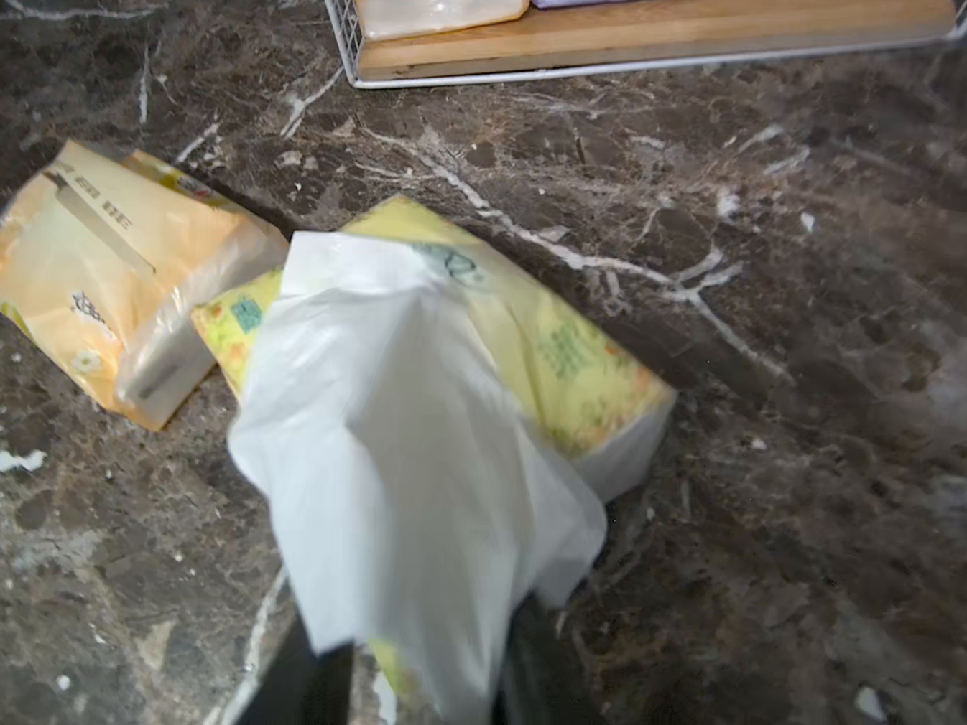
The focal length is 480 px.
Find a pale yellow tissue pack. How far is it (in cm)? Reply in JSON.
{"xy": [116, 242], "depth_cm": 19.5}
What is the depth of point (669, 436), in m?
0.176
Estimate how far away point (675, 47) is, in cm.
25.2
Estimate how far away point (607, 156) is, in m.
0.239
